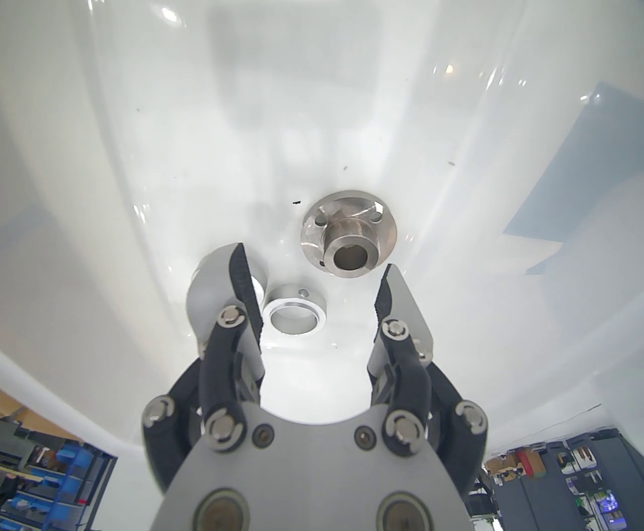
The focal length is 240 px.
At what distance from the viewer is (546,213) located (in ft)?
0.44

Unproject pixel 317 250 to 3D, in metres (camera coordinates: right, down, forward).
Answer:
(0.002, -0.011, 0.143)

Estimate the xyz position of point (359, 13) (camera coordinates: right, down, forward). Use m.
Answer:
(0.017, -0.096, 0.083)

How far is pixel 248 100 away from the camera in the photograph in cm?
10.3

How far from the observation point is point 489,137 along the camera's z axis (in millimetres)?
110

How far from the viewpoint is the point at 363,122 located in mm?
109

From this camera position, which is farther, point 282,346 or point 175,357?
point 175,357

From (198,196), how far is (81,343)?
150 millimetres

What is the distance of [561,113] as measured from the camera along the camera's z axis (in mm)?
100

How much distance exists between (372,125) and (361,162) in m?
0.02

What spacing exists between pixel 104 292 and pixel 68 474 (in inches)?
241.45

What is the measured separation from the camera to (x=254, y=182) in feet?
0.42

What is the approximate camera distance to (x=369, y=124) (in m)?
0.11

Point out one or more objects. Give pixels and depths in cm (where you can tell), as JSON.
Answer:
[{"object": "white plastic tray", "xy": [151, 151], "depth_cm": 11.6}, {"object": "silver ring collar", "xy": [295, 316]}, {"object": "flanged metal hub", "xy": [348, 233], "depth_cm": 12.3}]

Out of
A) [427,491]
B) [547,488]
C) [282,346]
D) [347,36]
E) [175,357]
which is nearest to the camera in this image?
[427,491]

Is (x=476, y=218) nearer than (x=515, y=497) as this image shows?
Yes

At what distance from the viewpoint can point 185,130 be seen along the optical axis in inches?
4.35

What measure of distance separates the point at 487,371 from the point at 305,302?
25.8 centimetres
